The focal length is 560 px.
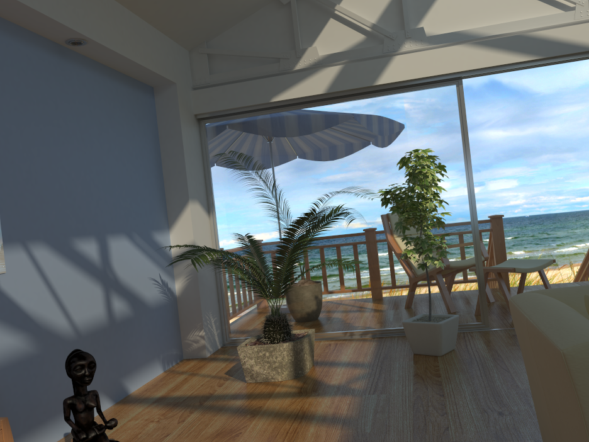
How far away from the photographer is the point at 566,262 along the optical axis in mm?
10280

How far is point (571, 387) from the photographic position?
1363mm

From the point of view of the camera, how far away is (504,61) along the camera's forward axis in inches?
166

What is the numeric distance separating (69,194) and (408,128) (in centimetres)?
262

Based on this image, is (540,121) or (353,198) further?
(540,121)

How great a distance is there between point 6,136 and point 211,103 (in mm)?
2141

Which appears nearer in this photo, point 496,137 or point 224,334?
point 224,334

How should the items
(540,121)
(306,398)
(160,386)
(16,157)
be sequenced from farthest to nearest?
(540,121), (160,386), (306,398), (16,157)

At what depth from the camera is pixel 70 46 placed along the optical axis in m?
3.35

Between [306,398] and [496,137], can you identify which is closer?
[306,398]

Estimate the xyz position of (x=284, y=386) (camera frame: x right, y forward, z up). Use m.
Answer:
(-0.06, 3.43, -1.02)

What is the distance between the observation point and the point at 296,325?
471 centimetres

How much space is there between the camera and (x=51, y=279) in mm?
2988

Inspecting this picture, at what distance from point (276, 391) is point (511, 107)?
8.82 meters

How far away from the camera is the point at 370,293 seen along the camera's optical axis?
4.58m

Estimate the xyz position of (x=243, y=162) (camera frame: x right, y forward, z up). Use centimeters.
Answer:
(-44, 478, 50)

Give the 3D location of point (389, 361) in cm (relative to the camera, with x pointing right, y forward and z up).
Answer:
(64, 376, -94)

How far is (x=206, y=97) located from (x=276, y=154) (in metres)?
0.76

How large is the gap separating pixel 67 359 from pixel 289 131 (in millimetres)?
2713

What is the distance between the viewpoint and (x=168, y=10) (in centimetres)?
402

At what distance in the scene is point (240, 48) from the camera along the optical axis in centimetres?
474

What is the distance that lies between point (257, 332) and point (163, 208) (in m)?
1.33

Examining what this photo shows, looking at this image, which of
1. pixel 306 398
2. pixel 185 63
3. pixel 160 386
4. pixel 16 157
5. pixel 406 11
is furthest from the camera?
pixel 185 63
